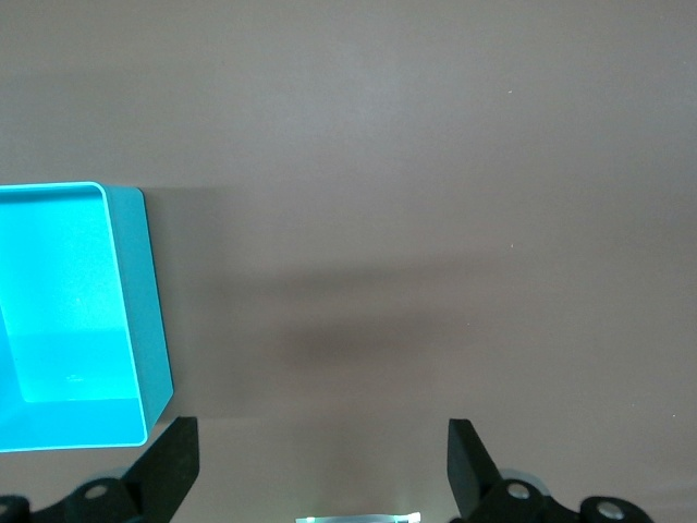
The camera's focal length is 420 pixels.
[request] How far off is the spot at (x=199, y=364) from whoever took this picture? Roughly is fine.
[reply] 0.59 m
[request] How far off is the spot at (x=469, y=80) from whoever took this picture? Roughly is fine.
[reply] 0.51 m
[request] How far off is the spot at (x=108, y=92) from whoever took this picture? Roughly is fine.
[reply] 0.51 m
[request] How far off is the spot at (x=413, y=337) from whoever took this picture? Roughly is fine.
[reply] 0.58 m
